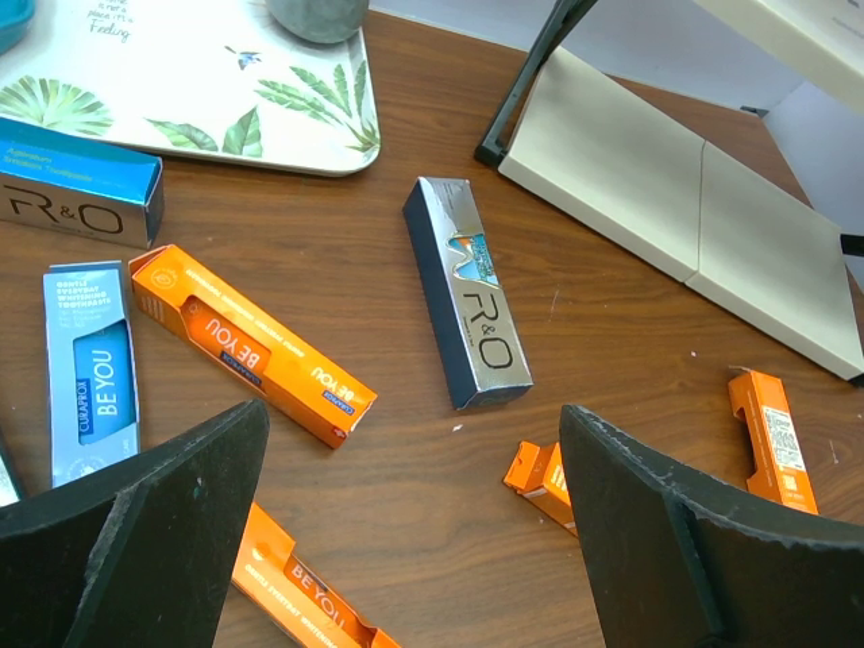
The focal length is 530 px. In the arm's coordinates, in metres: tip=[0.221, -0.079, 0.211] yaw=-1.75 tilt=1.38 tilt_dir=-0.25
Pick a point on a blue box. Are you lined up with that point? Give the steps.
Blue box: pixel (64, 182)
Spot straight below the gripper: (302, 528)
Offset right in the image ~ -0.168 m
Offset up in the image ~ 0.173 m
Image right, in the arm's axes = (cos(yaw), sin(yaw)) = (cos(-1.75), sin(-1.75)) = (-0.178, -0.984)
Image up, in the arm's axes = (-sin(yaw), cos(yaw)) = (0.984, -0.178)
Move = offset right * image right + offset up * image up = -0.168 * (-0.178, -0.984) + 0.173 * (0.984, -0.178) = (0.200, 0.135) m
Target = tip + move = (0.221, -0.079) + (0.200, 0.135) = (0.421, 0.056) m
Distance to move = sqrt(0.200**2 + 0.135**2) = 0.241 m
Lined up (within 0.02 m)? 0.241 >= 0.02, so no
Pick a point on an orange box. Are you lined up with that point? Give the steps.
Orange box: pixel (176, 289)
Spot straight below the gripper: (302, 528)
Offset right in the image ~ -0.096 m
Offset up in the image ~ 0.124 m
Image right, in the arm's axes = (cos(yaw), sin(yaw)) = (cos(-1.75), sin(-1.75)) = (-0.178, -0.984)
Image up, in the arm's axes = (-sin(yaw), cos(yaw)) = (0.984, -0.178)
Move = offset right * image right + offset up * image up = -0.096 * (-0.178, -0.984) + 0.124 * (0.984, -0.178) = (0.139, 0.072) m
Target = tip + move = (0.221, -0.079) + (0.139, 0.072) = (0.360, -0.007) m
Distance to move = sqrt(0.139**2 + 0.072**2) = 0.157 m
Lined up (within 0.02 m)? 0.157 >= 0.02, so no
